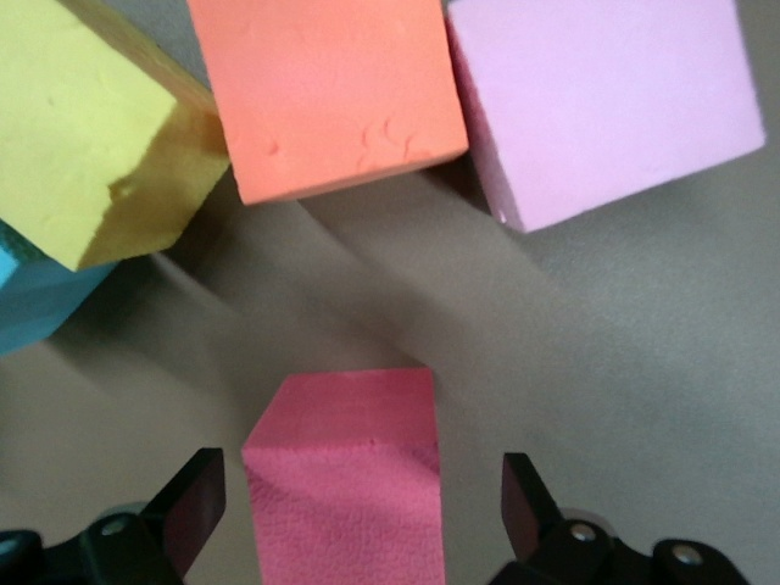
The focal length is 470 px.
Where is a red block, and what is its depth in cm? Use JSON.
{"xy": [347, 475], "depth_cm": 14.2}
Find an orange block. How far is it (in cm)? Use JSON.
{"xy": [329, 92], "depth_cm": 11.8}
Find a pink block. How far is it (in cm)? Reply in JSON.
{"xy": [602, 104], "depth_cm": 11.5}
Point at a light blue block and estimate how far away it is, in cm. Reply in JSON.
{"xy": [31, 305], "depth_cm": 16.1}
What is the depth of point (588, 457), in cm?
20.0
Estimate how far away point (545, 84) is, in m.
0.114
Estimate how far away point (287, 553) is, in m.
0.149
